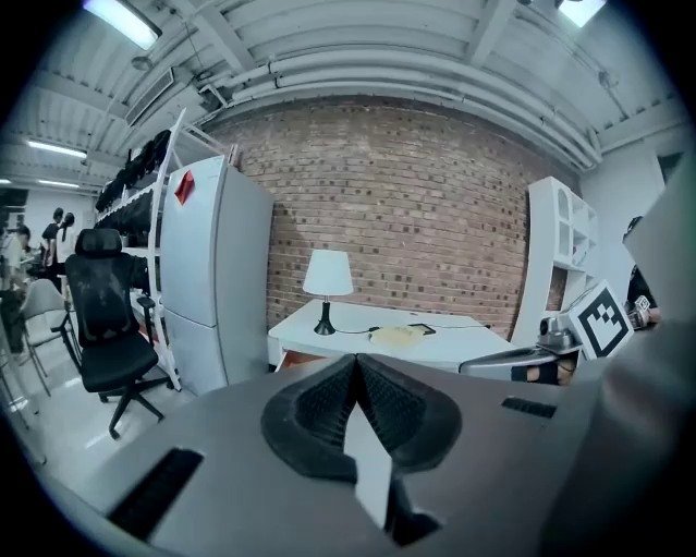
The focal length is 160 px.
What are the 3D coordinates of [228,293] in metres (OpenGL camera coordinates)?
(-0.677, -0.087, -0.815)

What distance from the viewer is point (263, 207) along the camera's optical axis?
1015mm

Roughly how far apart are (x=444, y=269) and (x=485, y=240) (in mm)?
442

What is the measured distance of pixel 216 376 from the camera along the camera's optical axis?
2.455 ft

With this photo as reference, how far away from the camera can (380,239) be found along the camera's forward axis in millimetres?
1159

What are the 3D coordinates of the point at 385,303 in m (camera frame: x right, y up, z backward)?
(0.278, -0.189, -1.213)

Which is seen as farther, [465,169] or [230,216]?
[465,169]

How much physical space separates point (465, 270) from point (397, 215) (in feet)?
2.260

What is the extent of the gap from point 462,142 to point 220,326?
2.203 m

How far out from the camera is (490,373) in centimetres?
12.5

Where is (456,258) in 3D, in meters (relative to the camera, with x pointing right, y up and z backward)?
(0.830, 0.149, -1.116)

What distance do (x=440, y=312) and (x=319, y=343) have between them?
39.18 inches

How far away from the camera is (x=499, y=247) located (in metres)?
1.063

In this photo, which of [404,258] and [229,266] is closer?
[229,266]

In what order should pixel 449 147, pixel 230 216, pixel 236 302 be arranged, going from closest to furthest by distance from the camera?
1. pixel 230 216
2. pixel 236 302
3. pixel 449 147

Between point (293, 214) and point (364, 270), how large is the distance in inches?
27.67

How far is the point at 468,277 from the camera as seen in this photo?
1122mm

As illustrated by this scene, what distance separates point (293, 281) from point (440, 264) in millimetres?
1138

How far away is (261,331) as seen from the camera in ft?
3.968

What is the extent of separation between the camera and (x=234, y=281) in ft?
2.822

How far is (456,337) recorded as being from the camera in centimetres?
76.9

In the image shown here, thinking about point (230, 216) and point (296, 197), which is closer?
point (230, 216)

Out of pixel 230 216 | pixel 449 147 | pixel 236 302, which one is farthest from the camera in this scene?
pixel 449 147
